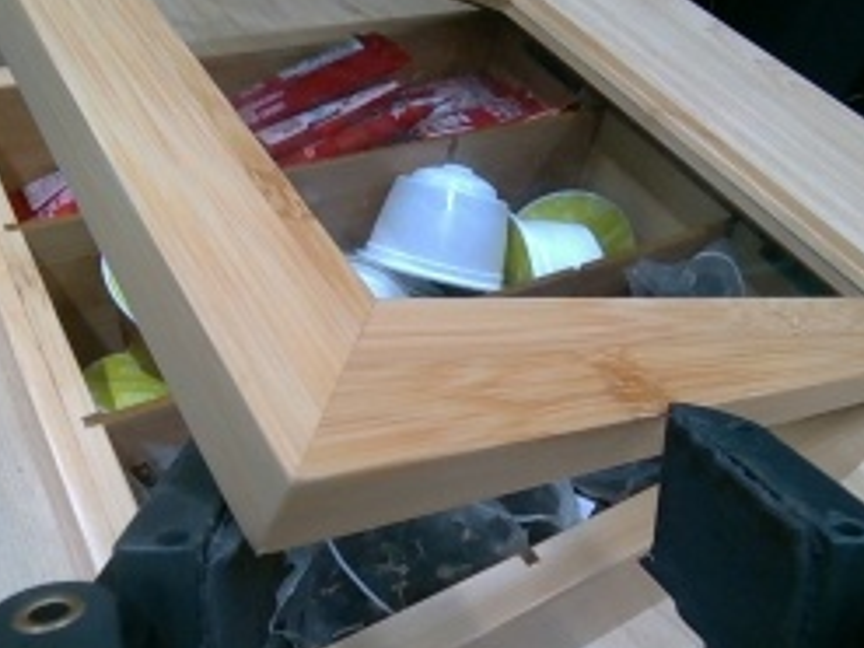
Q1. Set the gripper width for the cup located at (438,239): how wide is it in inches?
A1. 1.6 inches

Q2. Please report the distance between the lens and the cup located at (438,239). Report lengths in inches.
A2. 9.2 inches

